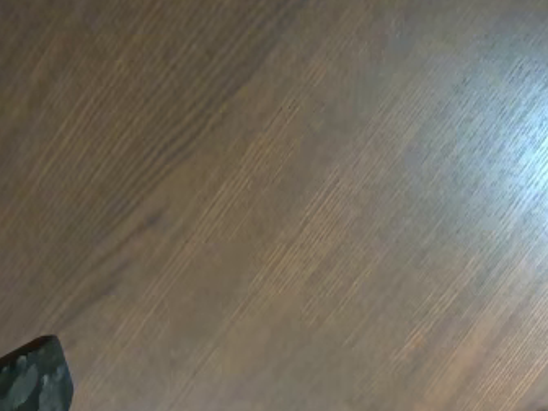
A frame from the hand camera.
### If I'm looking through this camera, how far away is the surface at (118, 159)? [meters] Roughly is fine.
0.32 meters.

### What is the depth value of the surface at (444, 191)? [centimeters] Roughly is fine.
33 centimeters.

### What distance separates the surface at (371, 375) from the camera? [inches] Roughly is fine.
14 inches.

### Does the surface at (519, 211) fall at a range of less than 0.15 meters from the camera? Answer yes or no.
No.

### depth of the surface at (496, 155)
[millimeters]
324 millimeters.

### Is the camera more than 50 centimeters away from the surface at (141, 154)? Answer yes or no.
No.

